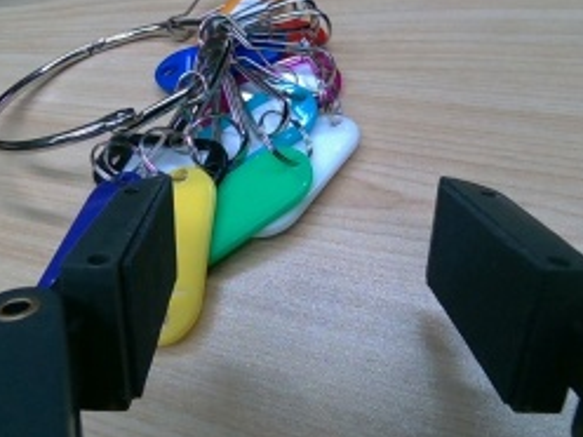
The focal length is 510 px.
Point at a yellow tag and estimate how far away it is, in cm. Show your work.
Location: (191, 182)
Endpoints: (181, 336), (195, 167)
Span in pixels = √((195 - 181)² + (336 - 167)²) = 170 px
Actual span ≈ 4.4 cm
Distance from the camera = focal length × actual span / span in pixels = 510 × 4.4 / 170 = 13.2 cm
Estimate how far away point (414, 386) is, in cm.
10.7
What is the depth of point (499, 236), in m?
0.075
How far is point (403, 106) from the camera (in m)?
0.157
